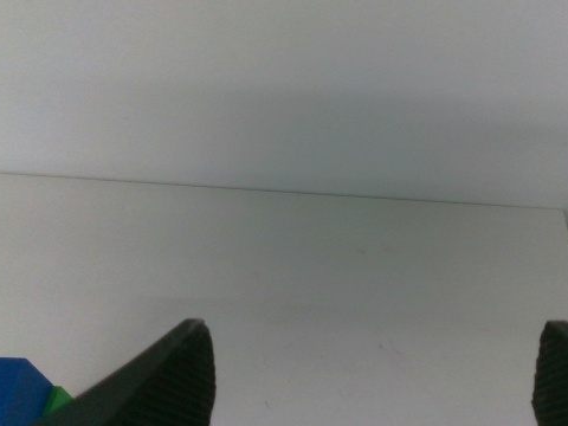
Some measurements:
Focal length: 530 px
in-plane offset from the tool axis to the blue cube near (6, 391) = left: 26 centimetres / down: 19 centimetres
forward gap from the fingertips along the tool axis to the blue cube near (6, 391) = 22 centimetres
